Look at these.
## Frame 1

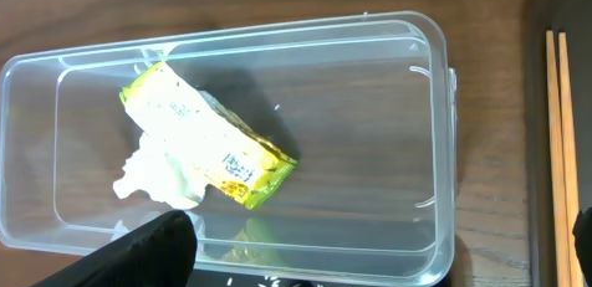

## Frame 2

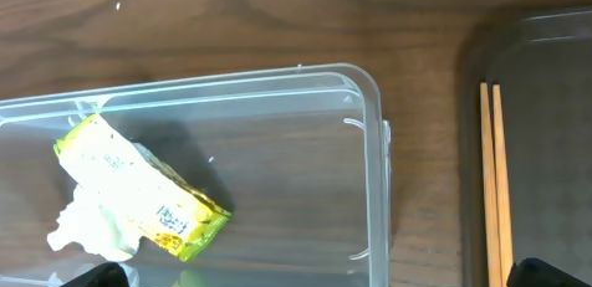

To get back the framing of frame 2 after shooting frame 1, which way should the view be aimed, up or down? Up
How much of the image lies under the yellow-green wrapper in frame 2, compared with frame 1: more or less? Less
